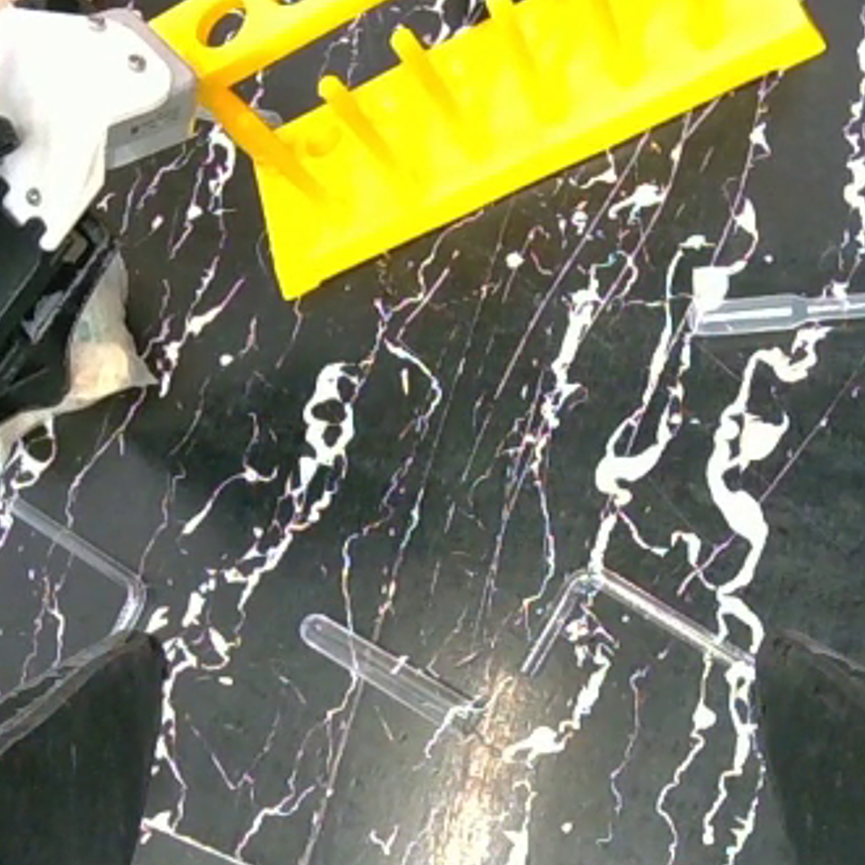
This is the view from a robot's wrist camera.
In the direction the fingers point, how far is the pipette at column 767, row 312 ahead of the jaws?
About 8.3 in

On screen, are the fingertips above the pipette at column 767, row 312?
No

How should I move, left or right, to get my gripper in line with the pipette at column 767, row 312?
Right

